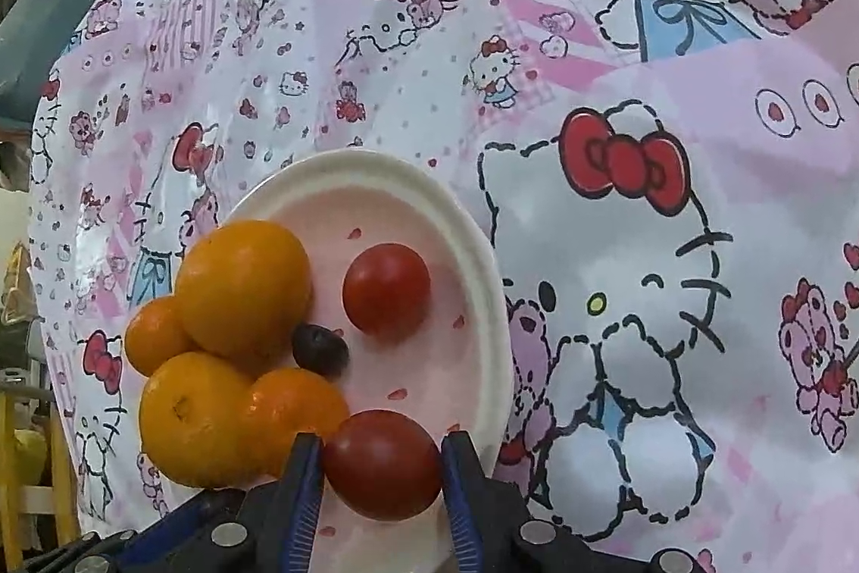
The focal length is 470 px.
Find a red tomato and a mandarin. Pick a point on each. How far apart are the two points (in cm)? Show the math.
Red tomato: at (379, 461), depth ≈ 11.7 cm
Mandarin: at (190, 411), depth ≈ 17.8 cm
Offset across the image ≈ 7.7 cm
Depth offset = 17.8 − 11.7 = 6.1 cm
Distance = √(offset across the image² + depth offset²) = √(7.7² + 6.1²) = 9.8 cm
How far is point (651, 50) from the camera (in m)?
0.122
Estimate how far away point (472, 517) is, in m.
0.086
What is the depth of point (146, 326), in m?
0.206
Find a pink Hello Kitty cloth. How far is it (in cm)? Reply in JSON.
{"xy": [703, 72], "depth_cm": 11.0}
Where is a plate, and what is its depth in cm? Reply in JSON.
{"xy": [345, 201], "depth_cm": 19.6}
